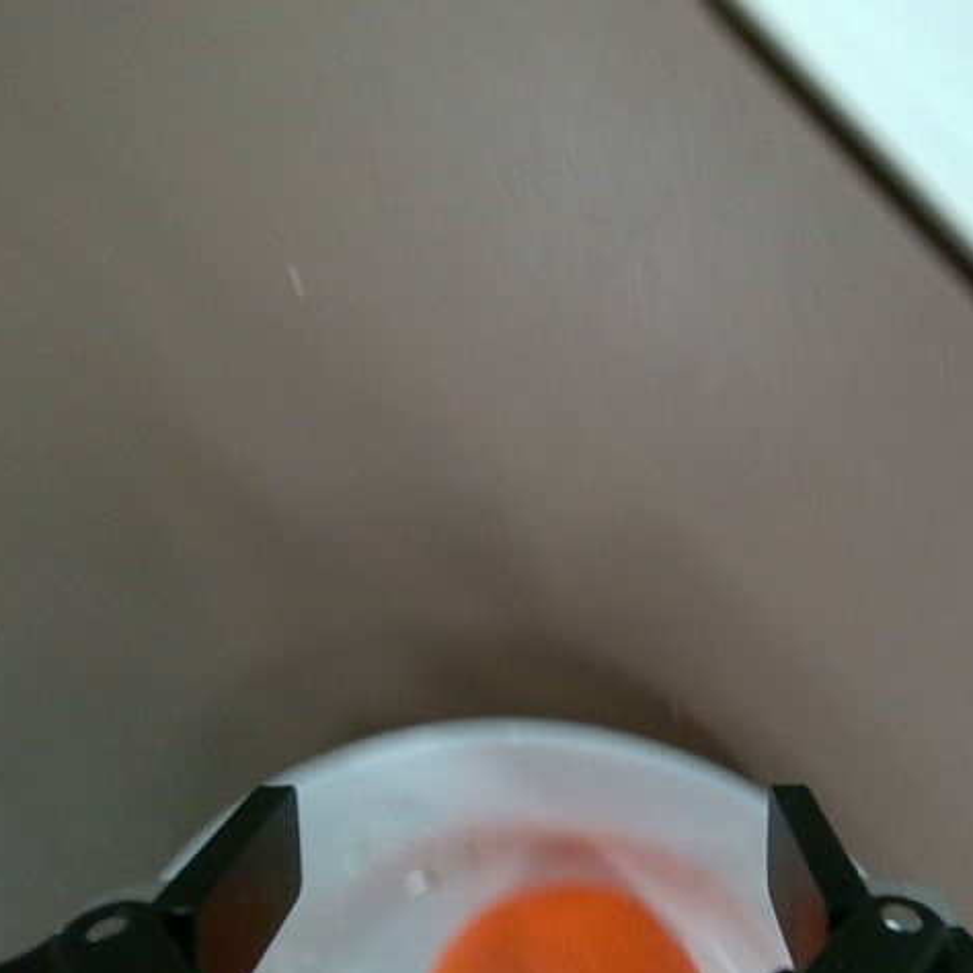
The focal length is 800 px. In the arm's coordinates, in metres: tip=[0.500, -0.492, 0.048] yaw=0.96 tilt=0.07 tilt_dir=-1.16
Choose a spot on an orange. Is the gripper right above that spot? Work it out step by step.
Orange: at (559, 941)
Spot straight below the gripper: (556, 692)
Offset right in the image ≈ -0.001 m
Offset up in the image ≈ -0.069 m
Image right, in the arm's axes = (cos(yaw), sin(yaw)) = (cos(0.96), sin(0.96)) = (0.574, 0.819)
Image up, in the arm's axes = (-sin(yaw), cos(yaw)) = (-0.819, 0.574)
Move = offset right * image right + offset up * image up = -0.001 * (0.574, 0.819) + (-0.069) * (-0.819, 0.574) = (0.056, -0.040) m
Goal = tip + move = (0.500, -0.492) + (0.056, -0.040) = (0.556, -0.532) m
Distance to move = sqrt(0.056^2 + (-0.040)^2) = 0.069 m
Lined up (within 0.02 m)? 0.069 >= 0.02, so no
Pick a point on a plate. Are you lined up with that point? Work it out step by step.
Plate: at (516, 791)
Spot straight below the gripper: (556, 692)
Offset right in the image ≈ -0.010 m
Offset up in the image ≈ -0.020 m
Image right, in the arm's axes = (cos(yaw), sin(yaw)) = (cos(0.96), sin(0.96)) = (0.574, 0.819)
Image up, in the arm's axes = (-sin(yaw), cos(yaw)) = (-0.819, 0.574)
Move = offset right * image right + offset up * image up = -0.010 * (0.574, 0.819) + (-0.020) * (-0.819, 0.574) = (0.011, -0.020) m
Goal = tip + move = (0.500, -0.492) + (0.011, -0.020) = (0.511, -0.512) m
Distance to move = sqrt(0.011^2 + (-0.020)^2) = 0.023 m
Lined up (within 0.02 m)? 0.023 >= 0.02, so no
